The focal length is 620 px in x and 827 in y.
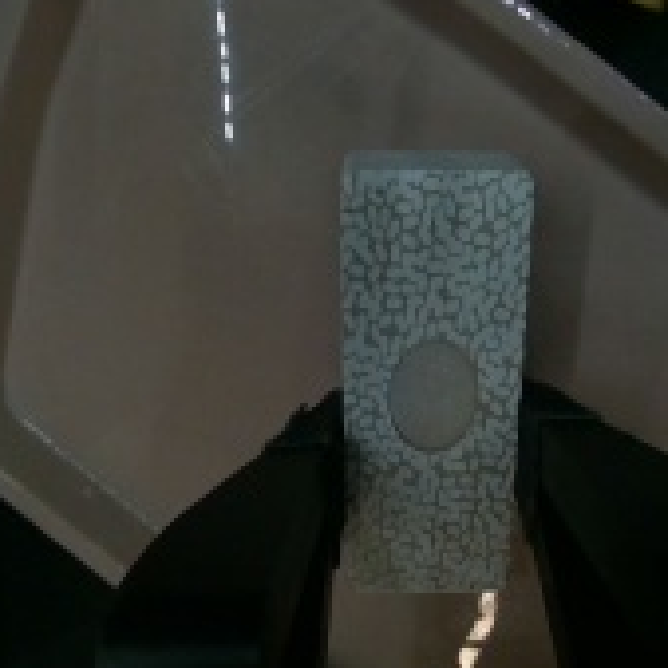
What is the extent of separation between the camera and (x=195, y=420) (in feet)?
0.596

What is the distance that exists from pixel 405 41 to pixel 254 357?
73 millimetres

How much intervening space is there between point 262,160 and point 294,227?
0.049ft

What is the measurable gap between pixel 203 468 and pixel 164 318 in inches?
1.35

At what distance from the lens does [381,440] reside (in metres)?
0.126

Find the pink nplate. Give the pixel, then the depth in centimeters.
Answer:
(164,191), 17.1 centimeters

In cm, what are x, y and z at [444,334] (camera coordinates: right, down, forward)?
(2.2, 0.0, 12.0)

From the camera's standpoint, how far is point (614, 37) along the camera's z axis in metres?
0.133

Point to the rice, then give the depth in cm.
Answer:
[417,341], 12.1 cm

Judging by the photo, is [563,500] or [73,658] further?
[73,658]

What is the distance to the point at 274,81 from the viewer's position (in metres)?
0.156

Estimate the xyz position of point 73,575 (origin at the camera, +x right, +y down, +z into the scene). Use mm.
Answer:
(-84, 59, 208)

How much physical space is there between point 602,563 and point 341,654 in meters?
0.112

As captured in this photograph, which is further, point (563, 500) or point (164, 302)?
point (164, 302)

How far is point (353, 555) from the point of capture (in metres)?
0.133

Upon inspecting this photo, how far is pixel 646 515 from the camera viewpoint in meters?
0.081

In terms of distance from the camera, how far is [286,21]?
0.153m

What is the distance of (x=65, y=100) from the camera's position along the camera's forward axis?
165 mm
